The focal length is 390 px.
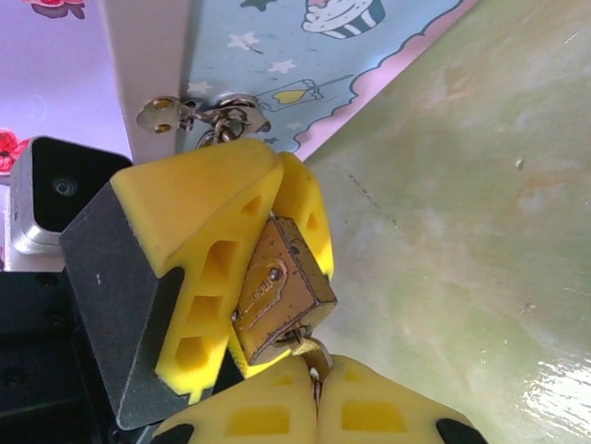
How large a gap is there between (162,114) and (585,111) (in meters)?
0.104

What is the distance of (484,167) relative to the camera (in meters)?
0.104

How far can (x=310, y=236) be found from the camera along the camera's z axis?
4.32 inches

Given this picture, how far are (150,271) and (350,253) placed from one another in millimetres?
99

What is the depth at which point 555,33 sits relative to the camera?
84 mm

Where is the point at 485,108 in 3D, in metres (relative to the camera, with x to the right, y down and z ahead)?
(0.050, -0.030, 0.102)

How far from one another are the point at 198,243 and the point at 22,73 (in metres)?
0.717

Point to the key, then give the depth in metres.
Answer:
(313, 357), 0.089 metres

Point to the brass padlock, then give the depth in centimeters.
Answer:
(279,290), 9.1 centimeters

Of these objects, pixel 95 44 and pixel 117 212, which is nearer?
pixel 117 212

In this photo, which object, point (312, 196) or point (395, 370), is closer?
point (312, 196)

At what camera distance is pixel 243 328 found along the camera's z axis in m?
0.097

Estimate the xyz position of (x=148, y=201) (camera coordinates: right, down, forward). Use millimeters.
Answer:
(-33, -5, 89)

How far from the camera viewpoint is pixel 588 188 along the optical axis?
81 mm

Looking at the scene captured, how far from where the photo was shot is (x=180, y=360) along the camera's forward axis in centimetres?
9.3

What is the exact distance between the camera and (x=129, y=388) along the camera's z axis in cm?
8.4

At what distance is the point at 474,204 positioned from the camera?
10.7cm

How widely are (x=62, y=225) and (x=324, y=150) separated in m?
0.109

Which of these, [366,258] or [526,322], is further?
[366,258]
